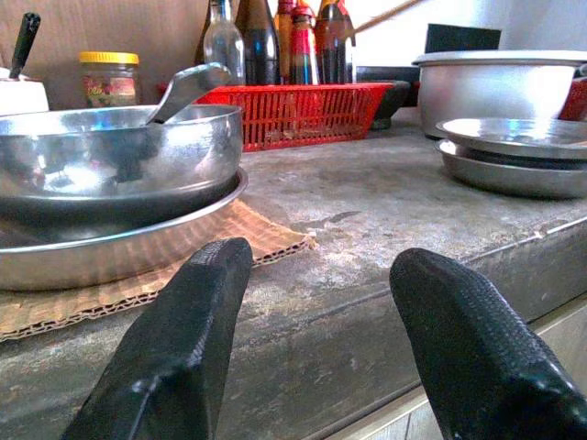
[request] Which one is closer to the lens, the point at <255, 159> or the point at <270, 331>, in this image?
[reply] the point at <270, 331>
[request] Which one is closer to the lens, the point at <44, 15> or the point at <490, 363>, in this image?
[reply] the point at <490, 363>
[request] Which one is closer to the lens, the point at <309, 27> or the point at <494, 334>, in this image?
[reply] the point at <494, 334>
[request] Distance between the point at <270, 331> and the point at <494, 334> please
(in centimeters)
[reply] 10.5 cm
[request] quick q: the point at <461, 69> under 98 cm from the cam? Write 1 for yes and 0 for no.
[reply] 1
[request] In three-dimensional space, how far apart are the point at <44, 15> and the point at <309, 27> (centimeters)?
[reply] 36.7 cm
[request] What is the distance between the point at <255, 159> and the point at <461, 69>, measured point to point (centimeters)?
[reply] 31.4 cm
